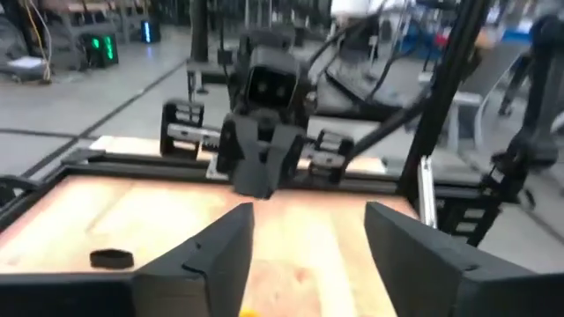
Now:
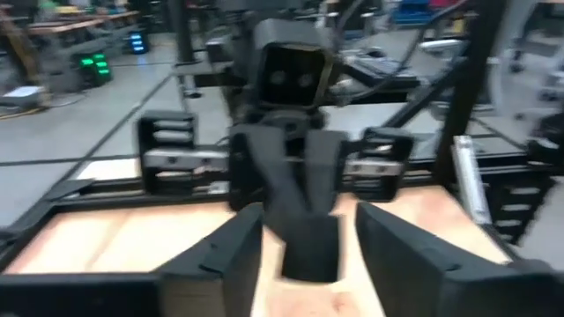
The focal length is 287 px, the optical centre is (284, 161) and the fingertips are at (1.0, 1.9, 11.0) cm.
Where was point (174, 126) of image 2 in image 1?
[188, 110]
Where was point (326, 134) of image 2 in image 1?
[288, 128]
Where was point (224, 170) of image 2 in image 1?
[217, 145]
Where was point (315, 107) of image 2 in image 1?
[288, 112]
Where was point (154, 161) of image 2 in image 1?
[172, 132]
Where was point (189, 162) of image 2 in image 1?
[195, 136]
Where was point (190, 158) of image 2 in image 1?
[196, 134]
